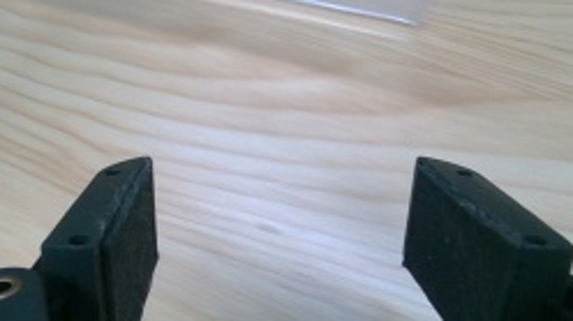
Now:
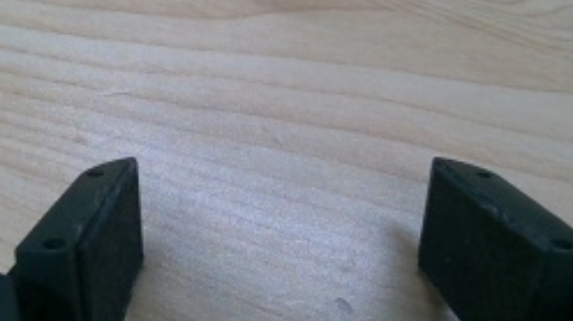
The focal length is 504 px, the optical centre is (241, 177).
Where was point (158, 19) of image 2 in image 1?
[325, 116]
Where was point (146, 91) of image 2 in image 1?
[321, 183]
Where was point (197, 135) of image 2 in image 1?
[370, 224]
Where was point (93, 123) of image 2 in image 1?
[277, 212]
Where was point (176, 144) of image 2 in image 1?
[352, 232]
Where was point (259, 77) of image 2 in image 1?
hidden
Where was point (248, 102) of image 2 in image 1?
hidden
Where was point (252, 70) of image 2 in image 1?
hidden
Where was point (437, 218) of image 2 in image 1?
on the gripper
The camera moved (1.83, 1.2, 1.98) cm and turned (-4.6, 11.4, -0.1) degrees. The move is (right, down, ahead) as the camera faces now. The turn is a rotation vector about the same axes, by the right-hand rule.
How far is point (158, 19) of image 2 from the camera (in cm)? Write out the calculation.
Same point in image 1: (325, 116)
Lens distortion: small
Without the rotation = (325, 116) rotated by (4.6, -11.4, 0.1) degrees = (224, 75)
Parallax in x = 224 - 158 = 66 px
Pixels from centre = 224 - 241 = -17 px
Depth = (focal length * move right - pixels from centre * move ahead) / parallax = (504 * 1.83 - (-17) * 1.98) / 66 = (922.32 - (-33.66)) / 66 = 955.98 / 66 = 14.5 cm
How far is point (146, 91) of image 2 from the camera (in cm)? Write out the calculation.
Same point in image 1: (321, 183)
Lens distortion: small
Without the rotation = (321, 183) rotated by (4.6, -11.4, 0.1) degrees = (220, 143)
Parallax in x = 220 - 146 = 74 px
Pixels from centre = 220 - 241 = -21 px
Depth = (focal length * move right - pixels from centre * move ahead) / parallax = (504 * 1.83 - (-21) * 1.98) / 74 = (922.32 - (-41.58)) / 74 = 963.9 / 74 = 13.0 cm
